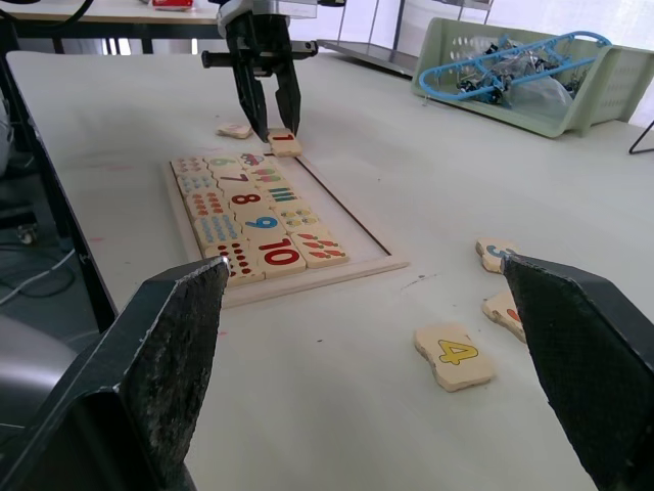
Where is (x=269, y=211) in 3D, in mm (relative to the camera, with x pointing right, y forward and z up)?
(-40, 284, 23)

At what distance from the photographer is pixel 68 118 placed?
42.3 centimetres

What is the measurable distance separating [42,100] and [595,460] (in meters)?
0.59

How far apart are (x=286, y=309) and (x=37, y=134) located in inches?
13.64

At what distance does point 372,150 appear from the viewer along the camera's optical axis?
41.4 cm

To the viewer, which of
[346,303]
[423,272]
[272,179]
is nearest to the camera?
[346,303]

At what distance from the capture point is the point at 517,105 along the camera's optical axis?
60.6 cm

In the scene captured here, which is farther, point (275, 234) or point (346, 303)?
point (275, 234)

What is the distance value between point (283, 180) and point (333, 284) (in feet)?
0.43

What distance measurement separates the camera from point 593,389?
0.226ft

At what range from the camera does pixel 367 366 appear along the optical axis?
0.18 meters

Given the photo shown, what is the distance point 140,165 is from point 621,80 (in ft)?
2.11

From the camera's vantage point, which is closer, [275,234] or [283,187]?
[275,234]

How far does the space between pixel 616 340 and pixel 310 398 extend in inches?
5.00

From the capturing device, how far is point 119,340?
6.2 cm

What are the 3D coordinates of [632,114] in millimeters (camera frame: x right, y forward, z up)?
(492, 631, 209)

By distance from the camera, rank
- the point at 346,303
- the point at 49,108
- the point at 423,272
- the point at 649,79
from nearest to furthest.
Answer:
the point at 346,303 < the point at 423,272 < the point at 49,108 < the point at 649,79

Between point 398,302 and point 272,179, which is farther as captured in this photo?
point 272,179

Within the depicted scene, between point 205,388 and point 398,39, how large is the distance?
3.789 ft

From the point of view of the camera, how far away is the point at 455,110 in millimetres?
588

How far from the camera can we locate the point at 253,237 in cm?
25.5

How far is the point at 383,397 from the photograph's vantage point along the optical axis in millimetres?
171

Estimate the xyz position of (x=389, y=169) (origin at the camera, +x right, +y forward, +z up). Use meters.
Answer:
(0.061, 0.379, 0.071)
